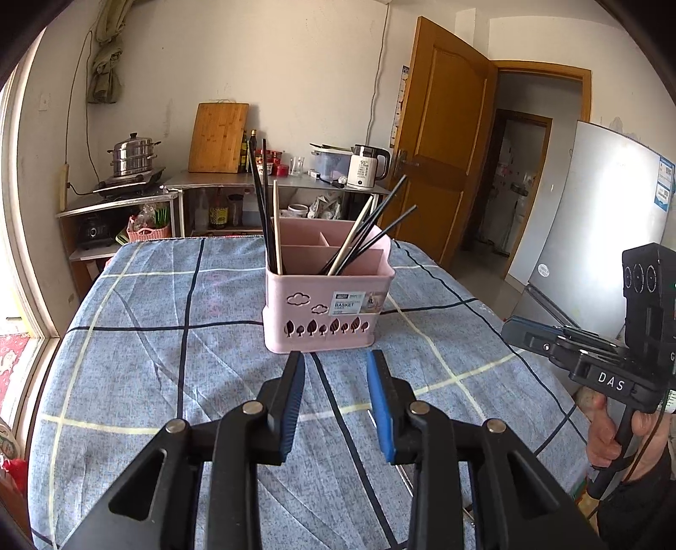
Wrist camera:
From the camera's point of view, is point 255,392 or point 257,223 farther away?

point 257,223

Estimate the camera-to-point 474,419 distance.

25.1 cm

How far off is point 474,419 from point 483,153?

191.8 cm

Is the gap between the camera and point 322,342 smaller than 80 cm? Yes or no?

yes

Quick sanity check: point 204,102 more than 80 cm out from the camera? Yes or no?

yes

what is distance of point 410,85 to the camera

107.5 cm

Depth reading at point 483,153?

147.5 cm

